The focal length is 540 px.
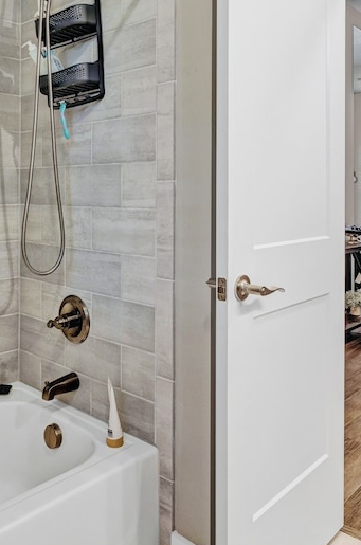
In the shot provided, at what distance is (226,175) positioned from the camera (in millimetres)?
1316

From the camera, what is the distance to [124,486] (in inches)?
64.6

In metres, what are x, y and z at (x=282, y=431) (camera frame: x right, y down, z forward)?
(0.28, 0.44, 1.66)

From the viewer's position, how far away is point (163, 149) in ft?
5.30

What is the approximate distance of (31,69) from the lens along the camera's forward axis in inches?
82.1

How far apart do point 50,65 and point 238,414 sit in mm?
1227

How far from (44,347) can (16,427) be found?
0.30 metres

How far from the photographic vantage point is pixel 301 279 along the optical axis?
1663 millimetres

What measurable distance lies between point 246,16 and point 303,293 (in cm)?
82

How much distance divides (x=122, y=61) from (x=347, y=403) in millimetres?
2418

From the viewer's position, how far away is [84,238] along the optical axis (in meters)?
1.92

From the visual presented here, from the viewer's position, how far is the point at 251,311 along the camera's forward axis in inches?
56.6

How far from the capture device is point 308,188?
1672 millimetres

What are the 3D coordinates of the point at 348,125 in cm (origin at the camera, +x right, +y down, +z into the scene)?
(135, -119, 432)

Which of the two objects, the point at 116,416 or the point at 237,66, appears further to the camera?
the point at 116,416

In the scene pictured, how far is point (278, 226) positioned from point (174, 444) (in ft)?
2.40

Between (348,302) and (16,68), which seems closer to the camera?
(16,68)

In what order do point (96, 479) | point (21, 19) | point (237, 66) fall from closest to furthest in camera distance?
point (237, 66) → point (96, 479) → point (21, 19)

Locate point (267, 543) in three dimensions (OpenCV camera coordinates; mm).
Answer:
(227, 719, 1610)

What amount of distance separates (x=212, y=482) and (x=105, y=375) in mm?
494

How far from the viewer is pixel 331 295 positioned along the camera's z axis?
6.14ft

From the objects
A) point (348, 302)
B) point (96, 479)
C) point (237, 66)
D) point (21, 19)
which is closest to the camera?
point (237, 66)

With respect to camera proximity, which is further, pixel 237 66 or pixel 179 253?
pixel 179 253
